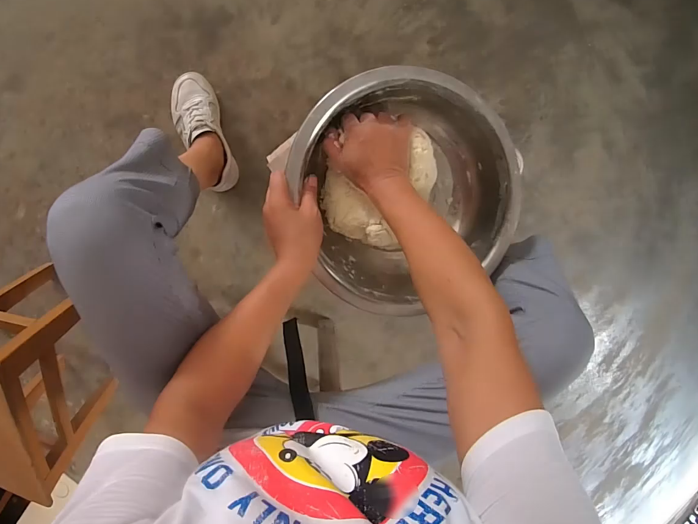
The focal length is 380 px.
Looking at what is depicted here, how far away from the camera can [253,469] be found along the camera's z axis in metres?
0.22

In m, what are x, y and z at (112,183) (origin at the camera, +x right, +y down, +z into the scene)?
(-0.224, -0.078, 0.303)

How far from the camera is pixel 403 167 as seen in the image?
0.47m

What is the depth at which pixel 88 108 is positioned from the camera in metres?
0.61

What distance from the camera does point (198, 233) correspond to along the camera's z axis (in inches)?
28.64

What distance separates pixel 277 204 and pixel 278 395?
0.24 m

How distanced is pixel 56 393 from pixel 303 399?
0.45 meters

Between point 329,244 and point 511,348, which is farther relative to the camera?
point 329,244

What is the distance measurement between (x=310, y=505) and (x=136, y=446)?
0.465ft

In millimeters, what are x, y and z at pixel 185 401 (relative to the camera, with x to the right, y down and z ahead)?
(-158, 140, 327)

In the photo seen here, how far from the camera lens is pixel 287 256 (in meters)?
0.42

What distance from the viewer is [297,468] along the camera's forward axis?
0.23 metres

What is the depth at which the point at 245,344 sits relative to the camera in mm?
377

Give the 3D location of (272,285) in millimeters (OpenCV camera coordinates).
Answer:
(-84, 26, 408)

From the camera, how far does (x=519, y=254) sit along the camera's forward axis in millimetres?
548

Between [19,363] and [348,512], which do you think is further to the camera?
[19,363]

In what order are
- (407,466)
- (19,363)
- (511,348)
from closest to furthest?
(407,466), (511,348), (19,363)

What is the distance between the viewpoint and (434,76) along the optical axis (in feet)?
1.44

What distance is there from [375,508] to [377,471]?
0.098ft

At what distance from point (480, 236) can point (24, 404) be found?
0.75 metres

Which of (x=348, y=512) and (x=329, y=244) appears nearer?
(x=348, y=512)

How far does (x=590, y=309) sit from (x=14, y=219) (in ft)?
5.35

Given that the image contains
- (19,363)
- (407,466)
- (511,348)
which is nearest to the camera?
(407,466)
